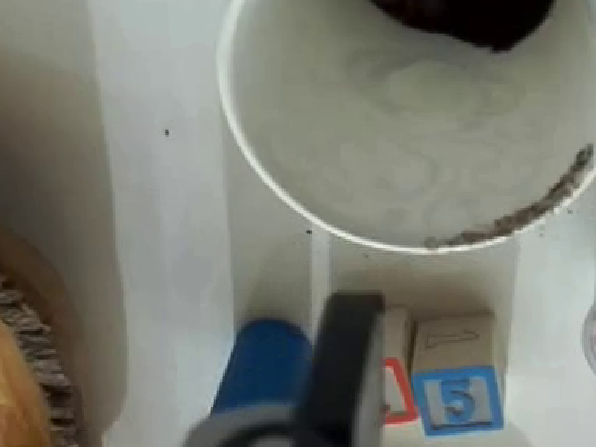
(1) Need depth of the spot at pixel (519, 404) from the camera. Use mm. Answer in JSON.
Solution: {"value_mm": 430}
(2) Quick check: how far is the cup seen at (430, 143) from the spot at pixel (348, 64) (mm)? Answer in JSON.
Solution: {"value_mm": 39}
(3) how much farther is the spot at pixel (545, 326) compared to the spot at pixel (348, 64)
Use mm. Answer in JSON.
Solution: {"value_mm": 99}
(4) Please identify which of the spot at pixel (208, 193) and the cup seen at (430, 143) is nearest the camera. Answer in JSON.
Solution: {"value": "cup seen at (430, 143)"}
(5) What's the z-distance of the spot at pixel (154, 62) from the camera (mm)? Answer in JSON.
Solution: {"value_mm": 378}
